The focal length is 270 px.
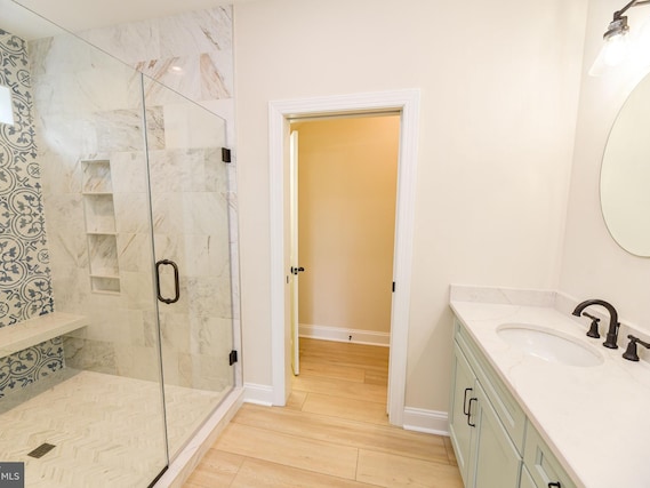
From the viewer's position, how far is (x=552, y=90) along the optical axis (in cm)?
159

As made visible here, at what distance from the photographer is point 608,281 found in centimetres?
134

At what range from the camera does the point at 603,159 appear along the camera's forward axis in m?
1.39

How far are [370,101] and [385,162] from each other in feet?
3.96

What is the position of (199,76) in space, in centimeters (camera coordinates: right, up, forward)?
(-90, 119, 189)

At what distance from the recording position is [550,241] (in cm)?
168

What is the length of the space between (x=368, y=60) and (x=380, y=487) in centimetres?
245

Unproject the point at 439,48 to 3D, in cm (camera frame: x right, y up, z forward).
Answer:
(66, 115, 165)

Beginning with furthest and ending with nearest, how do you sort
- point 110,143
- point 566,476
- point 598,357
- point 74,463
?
point 110,143 > point 74,463 > point 598,357 > point 566,476

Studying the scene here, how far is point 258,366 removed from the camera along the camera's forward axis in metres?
2.09

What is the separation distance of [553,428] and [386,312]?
2.32m

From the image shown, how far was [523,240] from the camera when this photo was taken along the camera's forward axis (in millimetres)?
1705

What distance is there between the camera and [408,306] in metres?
1.83

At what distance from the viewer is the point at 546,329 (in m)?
1.42

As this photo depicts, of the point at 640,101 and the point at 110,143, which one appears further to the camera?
the point at 110,143

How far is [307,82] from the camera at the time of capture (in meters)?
1.78

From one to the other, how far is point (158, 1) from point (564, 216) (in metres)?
2.86

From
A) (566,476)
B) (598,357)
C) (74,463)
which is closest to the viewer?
(566,476)

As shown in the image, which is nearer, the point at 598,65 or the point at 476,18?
the point at 598,65

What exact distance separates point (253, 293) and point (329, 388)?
1.06 m

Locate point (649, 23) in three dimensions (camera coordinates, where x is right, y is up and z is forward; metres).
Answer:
(1.27, 0.87, 1.15)

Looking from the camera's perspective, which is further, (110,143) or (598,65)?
(110,143)

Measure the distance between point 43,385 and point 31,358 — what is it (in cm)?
23
